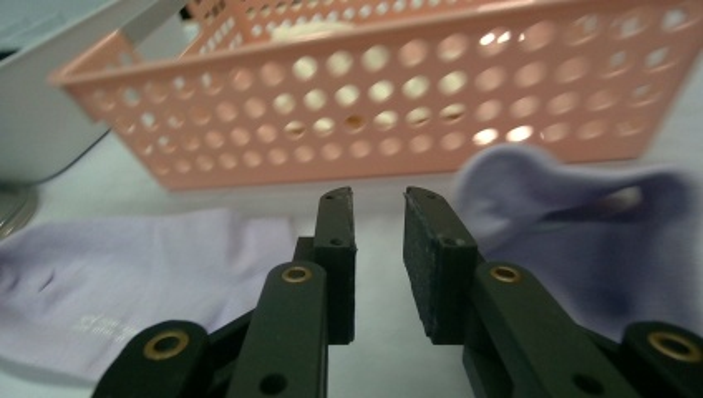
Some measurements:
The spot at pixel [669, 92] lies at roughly 5.5 inches from the camera.
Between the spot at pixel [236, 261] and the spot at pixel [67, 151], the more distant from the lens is the spot at pixel [67, 151].
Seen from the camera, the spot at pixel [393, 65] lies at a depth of 5.7 inches.
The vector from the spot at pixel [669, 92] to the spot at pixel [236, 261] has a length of 7.8 inches.
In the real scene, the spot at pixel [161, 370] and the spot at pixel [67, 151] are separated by 11.7 inches, point to point.
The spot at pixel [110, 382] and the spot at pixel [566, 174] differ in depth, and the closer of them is the spot at pixel [110, 382].
